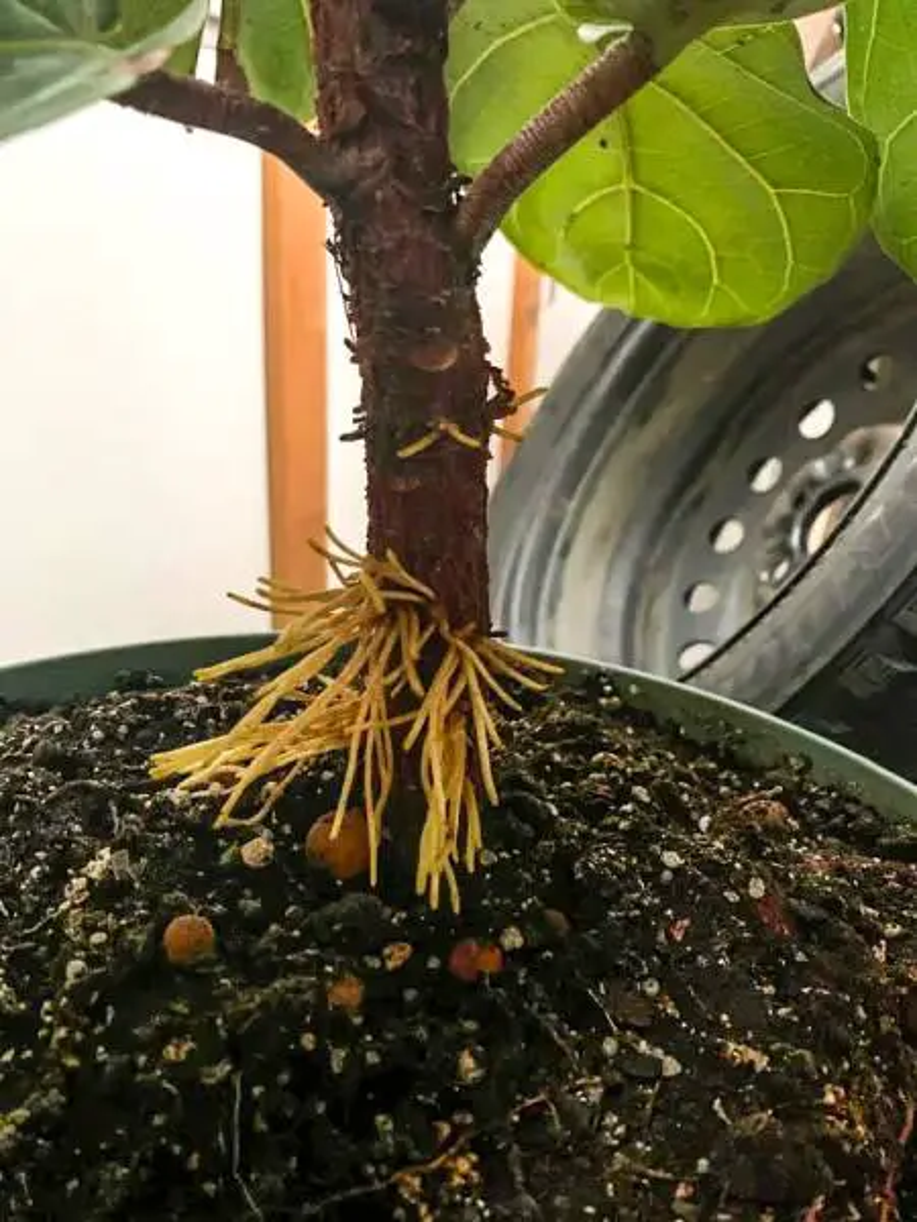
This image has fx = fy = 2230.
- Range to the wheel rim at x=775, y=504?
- 173.4 centimeters
